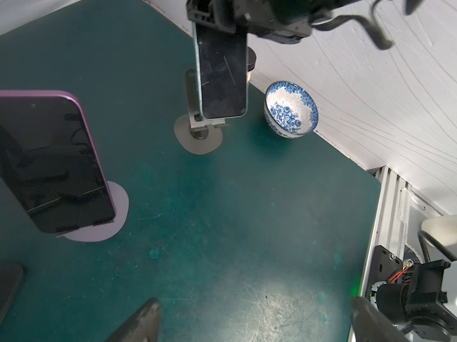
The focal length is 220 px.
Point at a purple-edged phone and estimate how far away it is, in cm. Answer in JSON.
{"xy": [27, 129], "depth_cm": 17.0}
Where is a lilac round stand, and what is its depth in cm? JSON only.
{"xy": [101, 232], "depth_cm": 29.6}
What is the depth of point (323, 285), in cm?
38.5
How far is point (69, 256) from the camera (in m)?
0.277
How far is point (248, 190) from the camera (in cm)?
39.8
